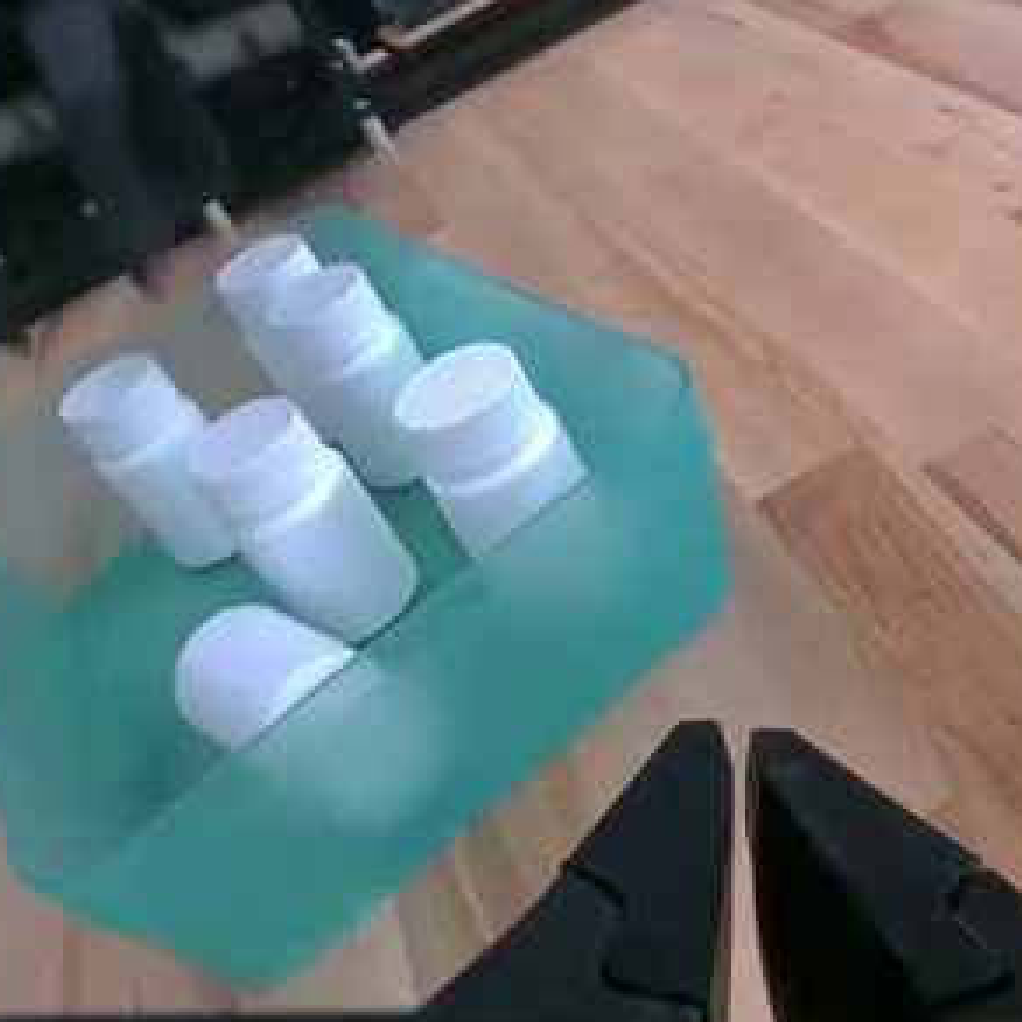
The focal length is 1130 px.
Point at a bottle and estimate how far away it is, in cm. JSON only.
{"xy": [316, 537], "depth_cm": 31.3}
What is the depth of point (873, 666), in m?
0.27
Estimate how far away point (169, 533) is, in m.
0.40
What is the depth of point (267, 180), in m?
0.68
